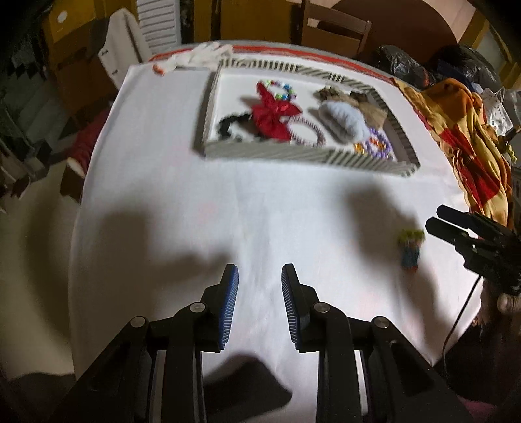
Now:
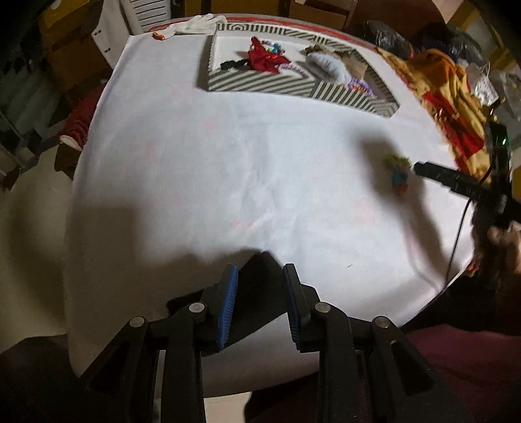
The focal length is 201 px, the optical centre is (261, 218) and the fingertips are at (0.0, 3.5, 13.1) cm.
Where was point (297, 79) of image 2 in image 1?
[307, 150]
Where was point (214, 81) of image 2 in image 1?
[211, 150]
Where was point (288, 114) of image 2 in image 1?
[294, 194]
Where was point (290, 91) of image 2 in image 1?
[298, 158]
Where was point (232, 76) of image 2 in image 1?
[232, 145]
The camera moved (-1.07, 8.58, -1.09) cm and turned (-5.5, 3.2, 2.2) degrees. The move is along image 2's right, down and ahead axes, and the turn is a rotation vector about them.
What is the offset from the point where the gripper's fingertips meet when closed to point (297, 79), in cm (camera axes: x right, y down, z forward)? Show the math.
In image 1: (307, 150)
Lens distortion: too large to triangulate
Depth by eye ≈ 22.2 cm
Right of the camera ≈ 4.9 cm
Down from the camera ≈ -18.9 cm
Offset = (right, down, depth) - fingertips = (4.9, -18.9, 22.2) - (0.0, 3.5, 13.1) = (4.9, -22.4, 9.1) cm
Would the fingertips close on that exact spot? no
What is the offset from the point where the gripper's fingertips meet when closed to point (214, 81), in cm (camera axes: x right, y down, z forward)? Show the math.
In image 1: (211, 150)
Lens distortion: too large to triangulate
Depth by eye ≈ 21.5 cm
Right of the camera ≈ -6.2 cm
Down from the camera ≈ -18.1 cm
Offset = (right, down, depth) - fingertips = (-6.2, -18.1, 21.5) - (0.0, 3.5, 13.1) = (-6.2, -21.6, 8.4) cm
Would the fingertips close on that exact spot? no
